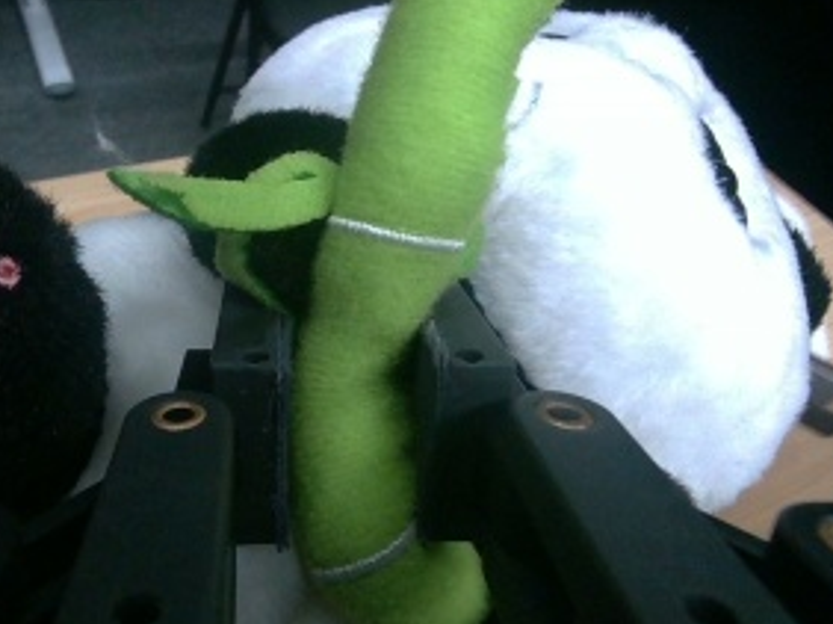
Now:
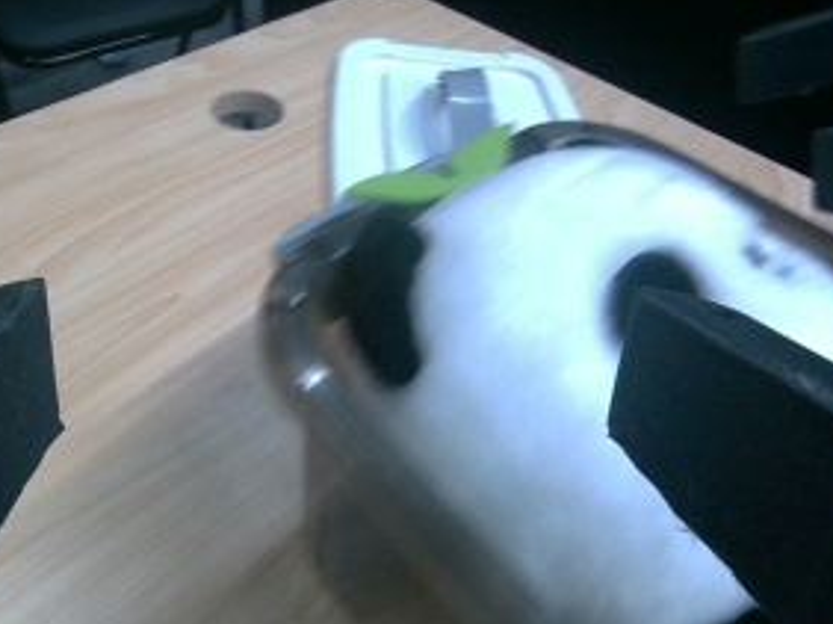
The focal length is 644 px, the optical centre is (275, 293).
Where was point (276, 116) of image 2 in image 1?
hidden
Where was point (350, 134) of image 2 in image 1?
hidden
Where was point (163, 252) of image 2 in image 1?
hidden
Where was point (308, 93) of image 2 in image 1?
hidden
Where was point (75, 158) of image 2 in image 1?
hidden
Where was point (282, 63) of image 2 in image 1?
hidden
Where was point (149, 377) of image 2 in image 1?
hidden
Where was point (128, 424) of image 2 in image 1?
hidden
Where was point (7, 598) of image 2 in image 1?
hidden
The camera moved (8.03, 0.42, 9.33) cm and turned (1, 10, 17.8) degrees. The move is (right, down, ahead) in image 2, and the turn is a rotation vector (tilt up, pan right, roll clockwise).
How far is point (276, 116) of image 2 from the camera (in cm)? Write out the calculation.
Same point in image 1: hidden, so can't triangulate
Depth by eye ≈ 44.8 cm
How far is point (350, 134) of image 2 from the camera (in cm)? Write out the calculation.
Same point in image 1: hidden, so can't triangulate
Depth by eye ≈ 41.5 cm
